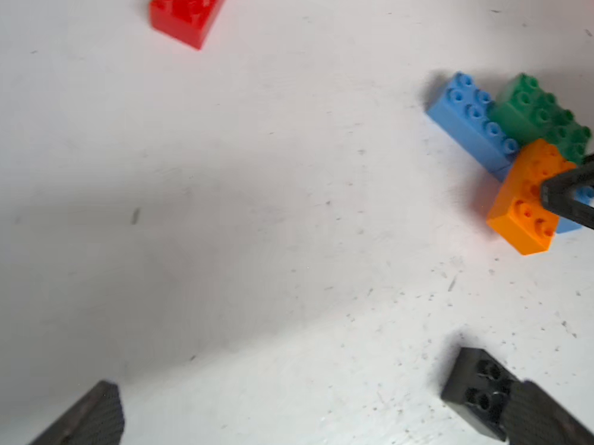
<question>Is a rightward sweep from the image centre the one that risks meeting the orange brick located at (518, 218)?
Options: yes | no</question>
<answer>yes</answer>
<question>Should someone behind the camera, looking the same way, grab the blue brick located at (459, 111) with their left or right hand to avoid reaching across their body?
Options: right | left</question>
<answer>right</answer>
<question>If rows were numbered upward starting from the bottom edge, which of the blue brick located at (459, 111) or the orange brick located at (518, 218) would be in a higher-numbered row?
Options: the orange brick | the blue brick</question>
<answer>the blue brick</answer>
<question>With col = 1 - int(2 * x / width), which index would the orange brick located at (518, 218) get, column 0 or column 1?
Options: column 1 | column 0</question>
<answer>column 0</answer>
